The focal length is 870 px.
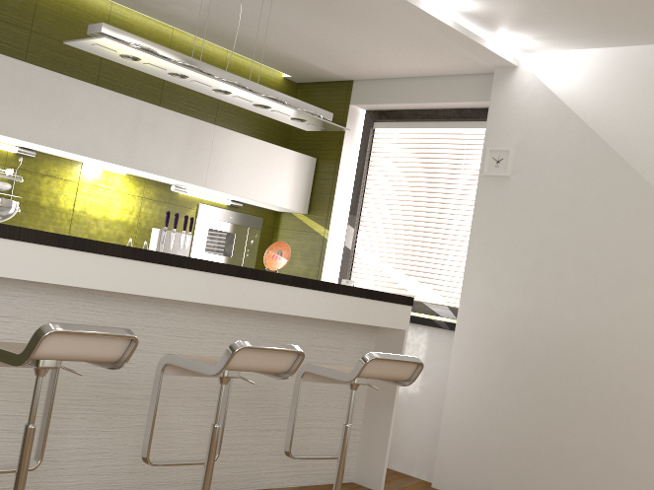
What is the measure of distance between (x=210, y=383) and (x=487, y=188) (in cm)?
227

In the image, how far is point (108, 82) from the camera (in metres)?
5.55

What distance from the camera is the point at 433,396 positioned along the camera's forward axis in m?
5.73

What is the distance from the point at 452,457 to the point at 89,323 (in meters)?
2.66

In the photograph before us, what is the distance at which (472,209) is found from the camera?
5.97m

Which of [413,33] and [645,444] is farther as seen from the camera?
[413,33]

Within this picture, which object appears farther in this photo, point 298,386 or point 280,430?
point 280,430

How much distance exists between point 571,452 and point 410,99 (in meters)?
2.59

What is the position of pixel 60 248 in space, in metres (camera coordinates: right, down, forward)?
(-1.04, 0.02, 3.35)

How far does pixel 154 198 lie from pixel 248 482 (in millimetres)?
2205

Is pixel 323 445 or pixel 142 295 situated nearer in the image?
pixel 142 295

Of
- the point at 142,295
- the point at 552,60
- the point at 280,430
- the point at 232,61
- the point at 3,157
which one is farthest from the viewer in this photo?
the point at 232,61

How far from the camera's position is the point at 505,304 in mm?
5375

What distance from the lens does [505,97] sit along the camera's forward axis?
557 cm

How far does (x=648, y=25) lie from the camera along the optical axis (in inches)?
186

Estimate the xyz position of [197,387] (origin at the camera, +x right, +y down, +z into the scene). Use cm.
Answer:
(-63, 69, 424)

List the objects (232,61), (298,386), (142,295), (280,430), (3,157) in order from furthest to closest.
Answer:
1. (232,61)
2. (3,157)
3. (280,430)
4. (298,386)
5. (142,295)

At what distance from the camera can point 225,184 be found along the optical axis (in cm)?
597

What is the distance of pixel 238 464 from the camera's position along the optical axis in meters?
4.50

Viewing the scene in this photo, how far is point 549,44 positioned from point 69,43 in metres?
2.90

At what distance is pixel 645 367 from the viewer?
189 inches

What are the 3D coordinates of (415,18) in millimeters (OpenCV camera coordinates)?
(494, -1267, 4888)

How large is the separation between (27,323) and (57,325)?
3.15 feet
